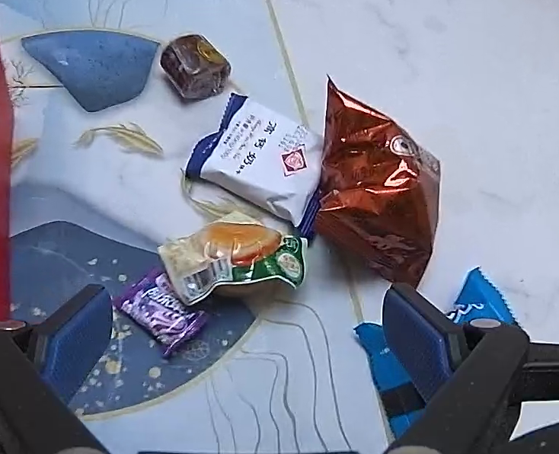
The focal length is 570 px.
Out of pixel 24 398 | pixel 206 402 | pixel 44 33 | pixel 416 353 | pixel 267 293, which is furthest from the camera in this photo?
pixel 44 33

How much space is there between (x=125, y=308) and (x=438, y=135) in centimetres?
22.4

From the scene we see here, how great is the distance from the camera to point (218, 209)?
303mm

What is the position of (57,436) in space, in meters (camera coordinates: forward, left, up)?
(0.066, 0.028, -0.028)

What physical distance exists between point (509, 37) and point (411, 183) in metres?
0.253

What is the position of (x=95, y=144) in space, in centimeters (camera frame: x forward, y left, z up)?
(30.6, 10.3, 4.5)

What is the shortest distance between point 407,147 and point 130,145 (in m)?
0.152

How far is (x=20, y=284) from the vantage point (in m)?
0.260

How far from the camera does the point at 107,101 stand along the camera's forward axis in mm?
321

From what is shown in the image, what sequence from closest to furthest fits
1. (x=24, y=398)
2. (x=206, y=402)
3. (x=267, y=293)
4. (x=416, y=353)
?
(x=24, y=398) < (x=416, y=353) < (x=206, y=402) < (x=267, y=293)

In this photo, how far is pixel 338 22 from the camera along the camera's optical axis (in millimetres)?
394

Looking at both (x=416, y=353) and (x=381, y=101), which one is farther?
(x=381, y=101)

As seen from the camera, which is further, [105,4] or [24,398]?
[105,4]

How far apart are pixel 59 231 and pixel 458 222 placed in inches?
8.90

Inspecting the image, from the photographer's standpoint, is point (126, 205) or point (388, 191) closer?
point (388, 191)

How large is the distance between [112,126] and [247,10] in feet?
0.458

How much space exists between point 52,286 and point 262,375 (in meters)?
0.110

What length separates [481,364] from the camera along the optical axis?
0.086 m

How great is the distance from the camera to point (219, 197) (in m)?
0.306

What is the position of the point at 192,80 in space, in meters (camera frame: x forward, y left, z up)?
(0.316, 0.050, 0.083)

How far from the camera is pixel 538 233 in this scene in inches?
13.33

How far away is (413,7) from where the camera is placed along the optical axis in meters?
0.421

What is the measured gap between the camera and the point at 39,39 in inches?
13.10
